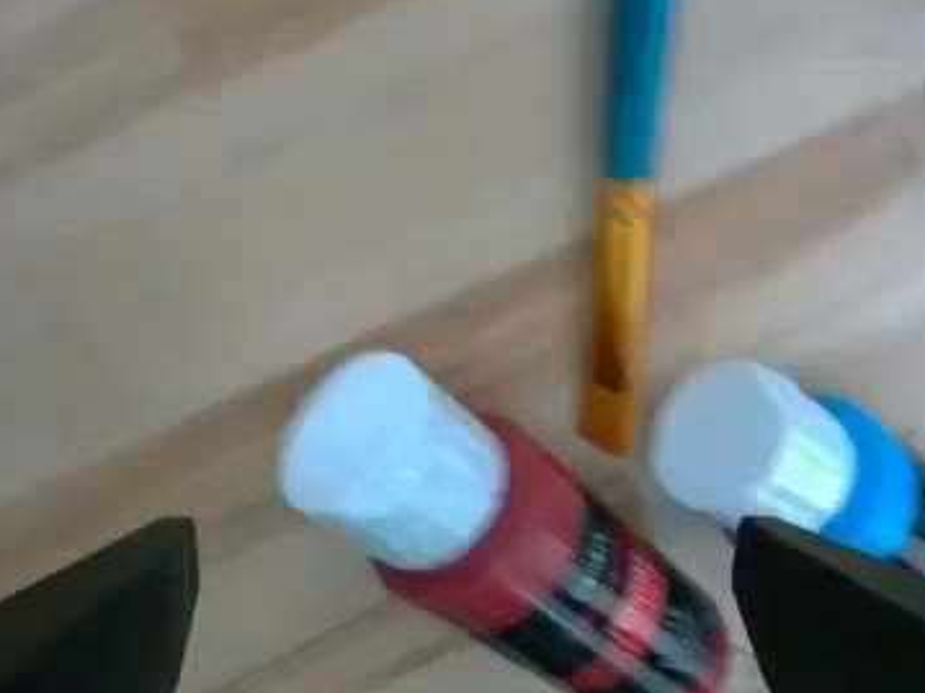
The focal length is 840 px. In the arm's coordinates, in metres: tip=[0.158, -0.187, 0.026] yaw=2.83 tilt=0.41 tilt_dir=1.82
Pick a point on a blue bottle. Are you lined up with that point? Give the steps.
Blue bottle: at (766, 449)
Where the gripper would land: (442, 474)
Error right in the image ≈ 0.054 m
Error up in the image ≈ -0.007 m (as if seen from straight overhead; perspective puts the point's pixel above the landing spot)
Image right, in the arm's axes = (cos(yaw), sin(yaw)) = (cos(2.83), sin(2.83)) = (-0.952, 0.307)
Image up, in the arm's axes = (-sin(yaw), cos(yaw)) = (-0.307, -0.952)
Move = error right × image right + error up × image up = 0.054 × (-0.952, 0.307) + (-0.007) × (-0.307, -0.952) = (-0.049, 0.023) m
Goal = tip + move = (0.158, -0.187) + (-0.049, 0.023) = (0.109, -0.164) m
Distance to move = √((-0.049)² + 0.023²) = 0.054 m
Lined up (within 0.02 m)? 0.054 ≥ 0.02, so no
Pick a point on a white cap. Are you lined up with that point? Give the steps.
White cap: at (395, 459)
Where the gripper would land: (442, 474)
Error right in the image ≈ -0.008 m
Error up in the image ≈ 0.004 m
Image right, in the arm's axes = (cos(yaw), sin(yaw)) = (cos(2.83), sin(2.83)) = (-0.952, 0.307)
Image up, in the arm's axes = (-sin(yaw), cos(yaw)) = (-0.307, -0.952)
Move = error right × image right + error up × image up = -0.008 × (-0.952, 0.307) + 0.004 × (-0.307, -0.952) = (0.006, -0.006) m
Goal = tip + move = (0.158, -0.187) + (0.006, -0.006) = (0.164, -0.193) m
Distance to move = √(0.006² + (-0.006)²) = 0.008 m
Lined up (within 0.02 m)? 0.008 < 0.02, so yes
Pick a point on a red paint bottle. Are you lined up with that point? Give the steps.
Red paint bottle: at (498, 547)
Where the gripper would land: (442, 474)
Error right in the image ≈ 0.007 m
Error up in the image ≈ -0.012 m
Image right, in the arm's axes = (cos(yaw), sin(yaw)) = (cos(2.83), sin(2.83)) = (-0.952, 0.307)
Image up, in the arm's axes = (-sin(yaw), cos(yaw)) = (-0.307, -0.952)
Move = error right × image right + error up × image up = 0.007 × (-0.952, 0.307) + (-0.012) × (-0.307, -0.952) = (-0.003, 0.014) m
Goal = tip + move = (0.158, -0.187) + (-0.003, 0.014) = (0.155, -0.173) m
Distance to move = √((-0.003)² + 0.014²) = 0.014 m
Lined up (within 0.02 m)? 0.014 < 0.02, so yes
